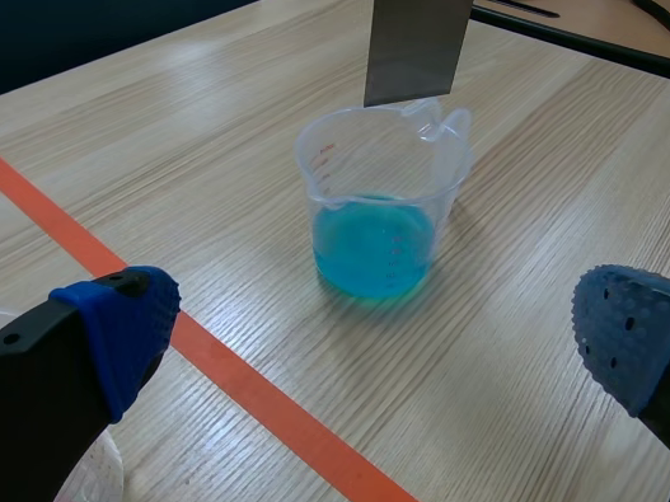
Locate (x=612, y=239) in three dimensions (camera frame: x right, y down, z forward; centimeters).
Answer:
(19.5, -0.8, 34.9)

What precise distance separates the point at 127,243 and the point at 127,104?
197 millimetres

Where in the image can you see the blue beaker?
(378, 206)

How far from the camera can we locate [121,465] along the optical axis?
23.6 centimetres

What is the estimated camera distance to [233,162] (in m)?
0.41

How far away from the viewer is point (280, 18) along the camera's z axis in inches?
24.85

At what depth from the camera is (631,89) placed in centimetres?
50.6

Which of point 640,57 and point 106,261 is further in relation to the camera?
point 640,57

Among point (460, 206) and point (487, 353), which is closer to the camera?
point (487, 353)

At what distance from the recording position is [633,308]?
0.09 meters

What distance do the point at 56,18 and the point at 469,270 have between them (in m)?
0.52

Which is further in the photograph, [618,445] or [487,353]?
[487,353]

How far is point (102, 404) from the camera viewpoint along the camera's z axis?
91 mm

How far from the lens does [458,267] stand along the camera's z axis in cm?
33.0

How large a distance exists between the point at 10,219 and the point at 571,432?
1.288ft

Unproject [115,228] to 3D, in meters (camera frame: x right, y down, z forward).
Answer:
(-0.158, -0.016, 0.358)

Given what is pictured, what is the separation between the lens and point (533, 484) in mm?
231

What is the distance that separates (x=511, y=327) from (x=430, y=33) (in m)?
0.17
